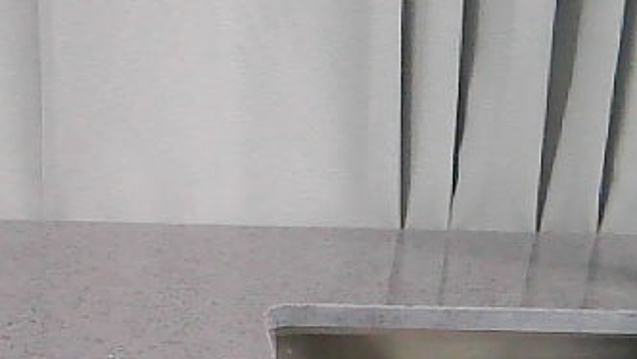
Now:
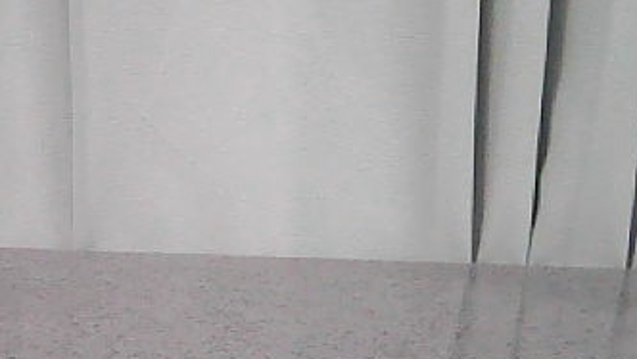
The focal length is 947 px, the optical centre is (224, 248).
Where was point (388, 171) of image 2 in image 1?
[325, 148]
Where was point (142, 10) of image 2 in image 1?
[104, 3]
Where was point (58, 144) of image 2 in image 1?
[29, 125]
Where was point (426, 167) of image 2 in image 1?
[359, 144]
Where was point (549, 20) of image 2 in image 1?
[464, 12]
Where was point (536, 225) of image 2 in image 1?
[455, 196]
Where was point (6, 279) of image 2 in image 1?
out of view
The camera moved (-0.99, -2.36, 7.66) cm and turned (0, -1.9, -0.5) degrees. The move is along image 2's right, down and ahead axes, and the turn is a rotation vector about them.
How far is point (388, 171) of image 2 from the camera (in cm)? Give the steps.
Match in image 1: (325, 148)
Lens distortion: small
With the camera's turn undone = (325, 148) rotated by (0, 1.9, 0.5) degrees = (358, 149)
Shift in x = 358 - 388 = -30 px
Pixels from centre = 358 - 224 = 134 px
Depth = (focal length × move right - pixels from centre × move ahead) / shift = (947 × (-0.99) - 134 × 7.66) / (-30) = (-937.53 - 1026.44) / (-30) = -1963.97 / (-30) = 65.5 cm
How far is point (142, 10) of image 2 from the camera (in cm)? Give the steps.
Match in image 1: (104, 3)
Lens distortion: small
With the camera's turn undone = (104, 3) rotated by (0, 1.9, 0.5) degrees = (138, 3)
Shift in y = 3 - 10 = -7 px, too small to triangulate
Estimated depth ≈ 61.0 cm
